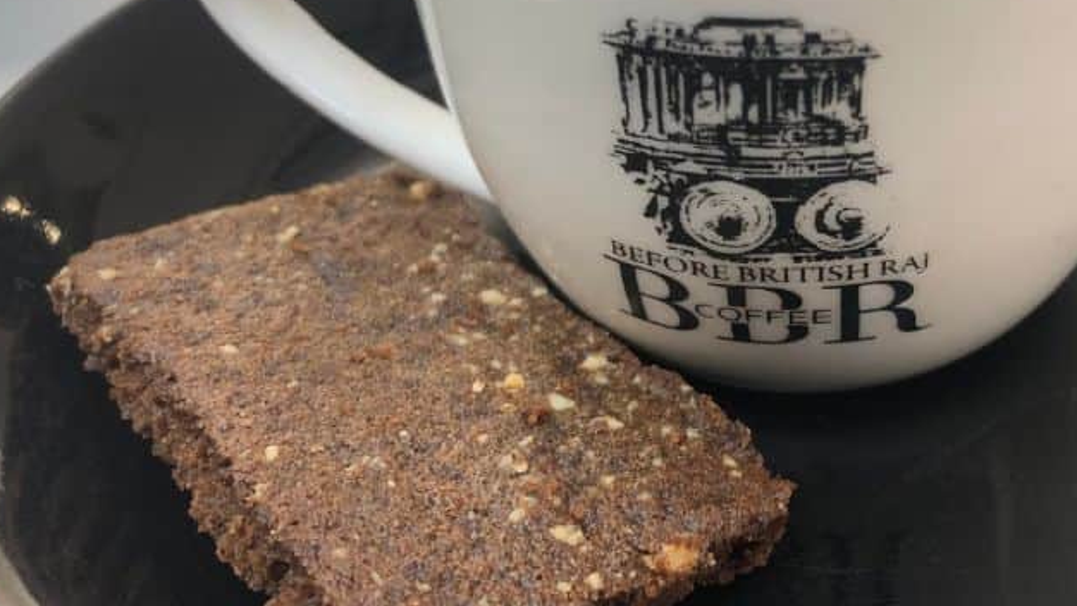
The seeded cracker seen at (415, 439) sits 20 centimeters from the camera.
